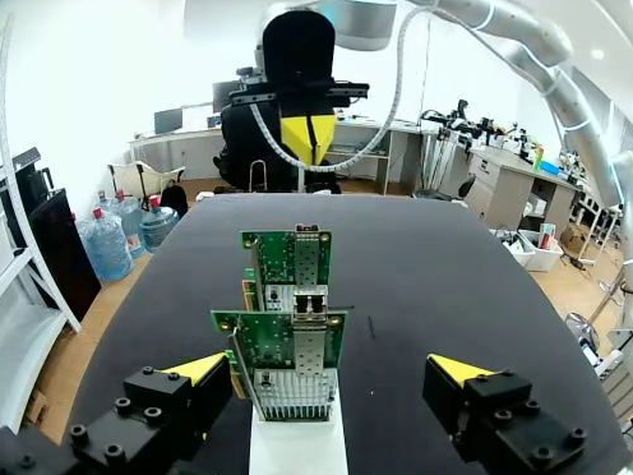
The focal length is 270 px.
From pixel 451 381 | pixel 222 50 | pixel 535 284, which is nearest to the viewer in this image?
pixel 451 381

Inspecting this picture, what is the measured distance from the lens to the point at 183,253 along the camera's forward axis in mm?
421

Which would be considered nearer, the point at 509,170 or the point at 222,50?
the point at 509,170

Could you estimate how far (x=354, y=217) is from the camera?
546mm

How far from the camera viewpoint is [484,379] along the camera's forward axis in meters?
0.066

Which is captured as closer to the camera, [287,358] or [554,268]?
[287,358]

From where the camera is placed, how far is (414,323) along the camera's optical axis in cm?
30.4

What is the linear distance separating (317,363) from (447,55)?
330.3 cm

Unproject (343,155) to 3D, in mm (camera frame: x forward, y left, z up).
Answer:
(2613, -270, 833)

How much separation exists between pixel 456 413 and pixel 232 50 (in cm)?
322.1

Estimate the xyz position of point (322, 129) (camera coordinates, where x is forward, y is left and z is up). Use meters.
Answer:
(0.199, -0.004, 0.085)

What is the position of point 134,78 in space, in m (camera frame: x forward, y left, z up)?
(1.957, 1.898, 1.706)

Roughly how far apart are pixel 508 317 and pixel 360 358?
0.238 metres

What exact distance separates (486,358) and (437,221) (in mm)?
355

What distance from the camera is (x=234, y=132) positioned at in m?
1.617

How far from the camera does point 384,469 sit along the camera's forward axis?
0.155m

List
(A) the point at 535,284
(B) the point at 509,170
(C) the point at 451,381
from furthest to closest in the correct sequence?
(B) the point at 509,170 → (A) the point at 535,284 → (C) the point at 451,381

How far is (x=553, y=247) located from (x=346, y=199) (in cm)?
212.3

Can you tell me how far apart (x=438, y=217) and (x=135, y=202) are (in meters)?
1.918

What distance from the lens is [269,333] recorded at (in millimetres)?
120

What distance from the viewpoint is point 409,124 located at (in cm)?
241.1

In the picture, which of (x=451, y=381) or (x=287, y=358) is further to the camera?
(x=287, y=358)

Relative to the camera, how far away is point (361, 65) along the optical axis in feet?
7.906
